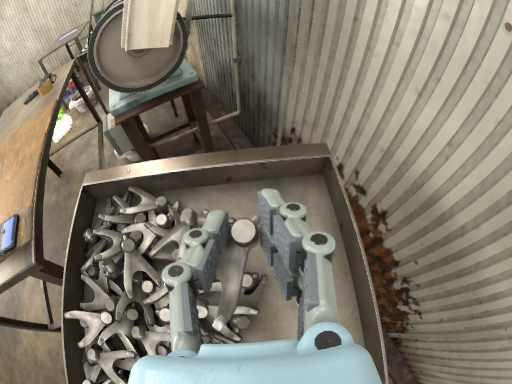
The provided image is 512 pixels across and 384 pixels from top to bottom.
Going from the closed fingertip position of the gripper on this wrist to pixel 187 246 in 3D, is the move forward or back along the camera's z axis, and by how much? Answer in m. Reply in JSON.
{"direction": "back", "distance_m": 0.027}

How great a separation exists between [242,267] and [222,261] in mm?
15

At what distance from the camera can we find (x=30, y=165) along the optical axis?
33.4 cm

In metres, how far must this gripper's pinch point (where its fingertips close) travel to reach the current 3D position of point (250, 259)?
0.176

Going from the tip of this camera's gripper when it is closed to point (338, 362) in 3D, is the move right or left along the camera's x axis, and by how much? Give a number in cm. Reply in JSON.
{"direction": "right", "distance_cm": 2.8}

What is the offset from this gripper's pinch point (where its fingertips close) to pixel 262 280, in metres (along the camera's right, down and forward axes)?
(0.016, 0.096, 0.135)

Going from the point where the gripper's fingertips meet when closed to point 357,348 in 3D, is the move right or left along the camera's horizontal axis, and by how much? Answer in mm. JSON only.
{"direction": "right", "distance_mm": 34}

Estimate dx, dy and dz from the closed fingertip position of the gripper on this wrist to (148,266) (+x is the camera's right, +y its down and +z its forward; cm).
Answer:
(-14.1, 8.0, 12.3)

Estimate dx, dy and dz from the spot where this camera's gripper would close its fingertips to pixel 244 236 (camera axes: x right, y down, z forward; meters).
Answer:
(0.000, 0.007, 0.000)

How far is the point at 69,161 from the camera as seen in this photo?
119.0 cm

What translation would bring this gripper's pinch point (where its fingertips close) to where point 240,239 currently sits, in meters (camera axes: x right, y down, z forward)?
(-0.003, 0.009, 0.000)

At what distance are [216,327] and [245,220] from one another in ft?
0.256

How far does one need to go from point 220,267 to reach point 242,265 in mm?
16

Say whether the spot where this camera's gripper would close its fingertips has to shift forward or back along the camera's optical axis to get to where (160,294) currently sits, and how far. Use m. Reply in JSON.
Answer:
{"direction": "forward", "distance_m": 0.109}

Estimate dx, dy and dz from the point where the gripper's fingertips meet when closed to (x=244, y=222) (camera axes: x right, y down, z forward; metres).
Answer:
(0.000, -0.002, 0.004)

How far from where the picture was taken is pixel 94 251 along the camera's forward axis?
0.270 metres

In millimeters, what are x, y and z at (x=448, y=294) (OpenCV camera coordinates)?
(483, 257, 358)

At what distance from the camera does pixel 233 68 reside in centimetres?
92.0

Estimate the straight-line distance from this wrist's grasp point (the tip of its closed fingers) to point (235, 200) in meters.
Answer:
0.210

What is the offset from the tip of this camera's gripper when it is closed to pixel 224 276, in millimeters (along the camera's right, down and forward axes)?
(-14, 35, -1)
